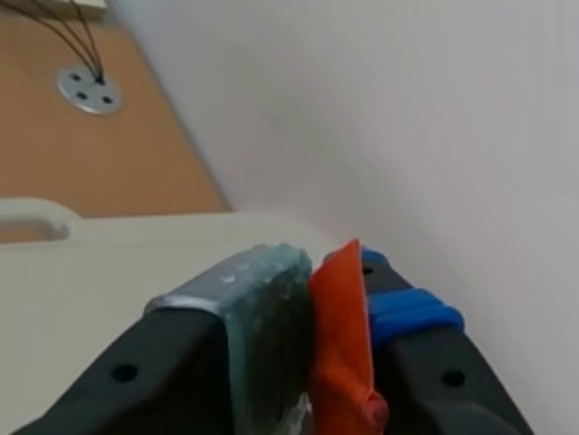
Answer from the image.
the spot at (46, 145) range from camera	892 mm
distance camera to the spot at (519, 367)	701 mm
depth reading for the spot at (125, 136)	959 mm
the spot at (500, 255) distance to camera	708 mm
